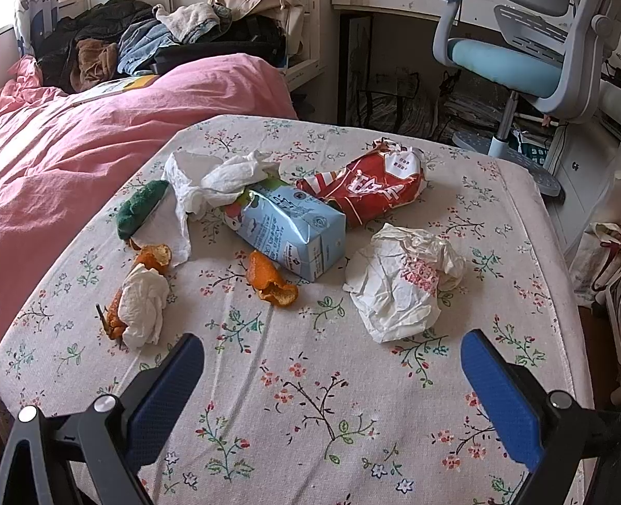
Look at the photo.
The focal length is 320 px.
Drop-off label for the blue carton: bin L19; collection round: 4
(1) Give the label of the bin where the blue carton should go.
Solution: bin L19
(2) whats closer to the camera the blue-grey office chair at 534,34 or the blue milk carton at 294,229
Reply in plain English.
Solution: The blue milk carton is the nearer one.
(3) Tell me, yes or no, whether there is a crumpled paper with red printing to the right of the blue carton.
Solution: Yes, a crumpled white paper with red printing is to the right of the carton.
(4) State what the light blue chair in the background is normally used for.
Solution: sitting on
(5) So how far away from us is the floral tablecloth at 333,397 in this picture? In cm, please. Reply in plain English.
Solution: Somewhere near 18.0 cm.
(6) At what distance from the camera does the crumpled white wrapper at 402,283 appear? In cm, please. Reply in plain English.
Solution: The crumpled white wrapper at 402,283 sits about 21.0 cm away.
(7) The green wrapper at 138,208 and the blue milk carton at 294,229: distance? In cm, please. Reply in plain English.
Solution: I get 15.4 cm.
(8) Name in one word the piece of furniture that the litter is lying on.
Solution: table
